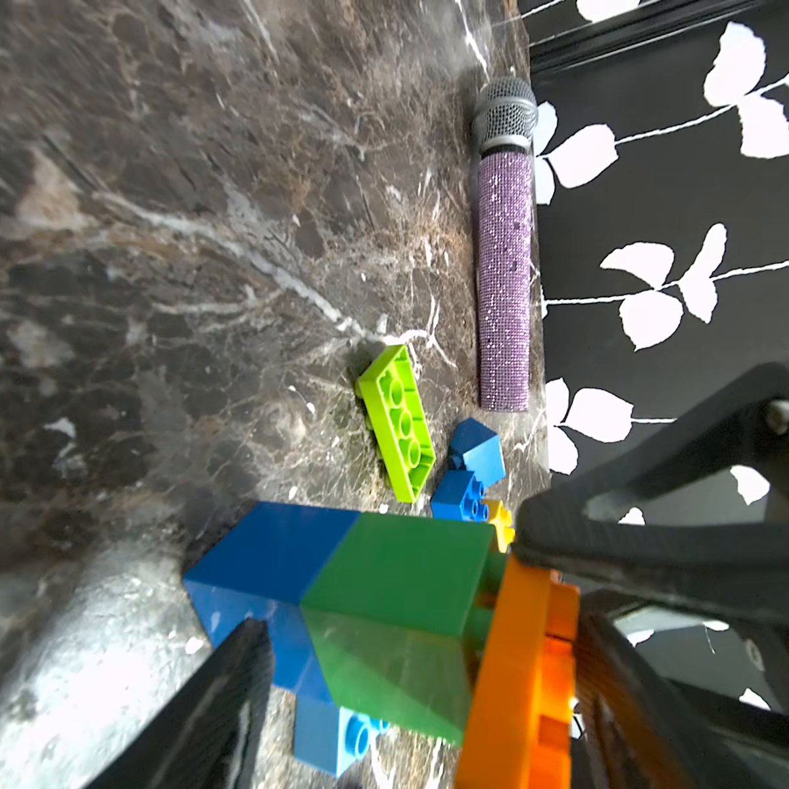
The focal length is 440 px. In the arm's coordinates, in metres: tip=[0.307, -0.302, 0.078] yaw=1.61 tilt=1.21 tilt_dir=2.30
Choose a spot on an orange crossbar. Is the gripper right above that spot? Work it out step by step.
Orange crossbar: pixel (515, 751)
Going straight down, the gripper lands at: (415, 632)
Error right in the picture: about -0.021 m, ignoring height (the point only appears right of the landing spot because of the viewpoint)
Error up in the picture: about -0.004 m
Picture right, in the arm's axes = (cos(yaw), sin(yaw)) = (cos(1.61), sin(1.61)) = (-0.039, 0.999)
Picture up, in the arm's axes = (-sin(yaw), cos(yaw)) = (-0.999, -0.039)
Move = error right * picture right + error up * picture up = -0.021 * (-0.039, 0.999) + (-0.004) * (-0.999, -0.039) = (0.005, -0.021) m
Target = tip + move = (0.307, -0.302) + (0.005, -0.021) = (0.312, -0.323) m
Distance to move = sqrt(0.005^2 + (-0.021)^2) = 0.022 m
Lined up (within 0.02 m)? 0.022 >= 0.02, so no
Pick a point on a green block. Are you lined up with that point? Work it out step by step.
Green block: pixel (388, 384)
Going straight down, the gripper lands at: (415, 632)
Error right in the picture: about 0.079 m, ignoring height (the point only appears left of the landing spot because of the viewpoint)
Error up in the picture: about 0.066 m
Picture right, in the arm's axes = (cos(yaw), sin(yaw)) = (cos(1.61), sin(1.61)) = (-0.039, 0.999)
Picture up, in the arm's axes = (-sin(yaw), cos(yaw)) = (-0.999, -0.039)
Move = error right * picture right + error up * picture up = 0.079 * (-0.039, 0.999) + 0.066 * (-0.999, -0.039) = (-0.069, 0.076) m
Target = tip + move = (0.307, -0.302) + (-0.069, 0.076) = (0.238, -0.226) m
Distance to move = sqrt((-0.069)^2 + 0.076^2) = 0.103 m
Lined up (within 0.02 m)? 0.103 >= 0.02, so no
